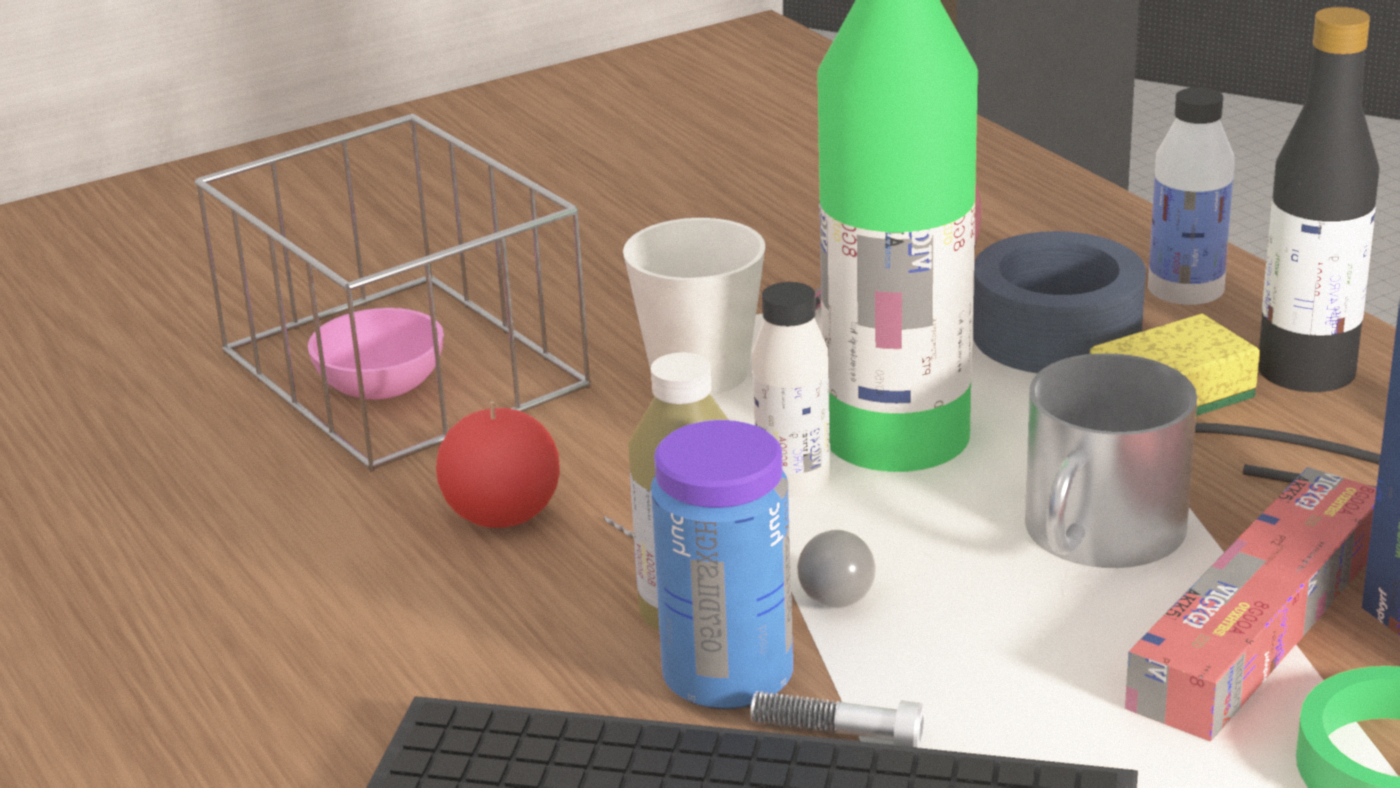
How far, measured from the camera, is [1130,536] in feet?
4.053

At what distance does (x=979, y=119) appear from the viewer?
5.885 ft

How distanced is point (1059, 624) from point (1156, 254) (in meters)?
0.389

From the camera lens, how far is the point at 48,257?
1.644m

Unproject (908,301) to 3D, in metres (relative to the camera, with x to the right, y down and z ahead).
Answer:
(0.117, -0.052, 1.286)

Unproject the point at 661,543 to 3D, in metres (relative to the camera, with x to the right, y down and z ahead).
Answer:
(-0.019, 0.073, 1.115)

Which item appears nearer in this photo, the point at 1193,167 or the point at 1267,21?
the point at 1193,167

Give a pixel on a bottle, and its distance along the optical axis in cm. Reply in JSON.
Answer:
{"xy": [1322, 220], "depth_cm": 134.6}

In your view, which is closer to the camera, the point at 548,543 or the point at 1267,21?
the point at 548,543

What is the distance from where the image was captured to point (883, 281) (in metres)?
1.281

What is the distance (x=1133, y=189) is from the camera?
3449mm

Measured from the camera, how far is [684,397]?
1.151 meters

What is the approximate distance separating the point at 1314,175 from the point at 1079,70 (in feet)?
5.482

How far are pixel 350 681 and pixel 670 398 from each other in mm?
223

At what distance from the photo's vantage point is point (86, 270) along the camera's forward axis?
1.623m

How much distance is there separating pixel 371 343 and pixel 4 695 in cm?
37.9

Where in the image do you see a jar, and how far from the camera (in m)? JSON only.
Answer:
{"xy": [722, 563], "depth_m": 1.100}

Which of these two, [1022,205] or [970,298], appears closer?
[970,298]

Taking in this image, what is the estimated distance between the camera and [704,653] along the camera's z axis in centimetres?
112.8
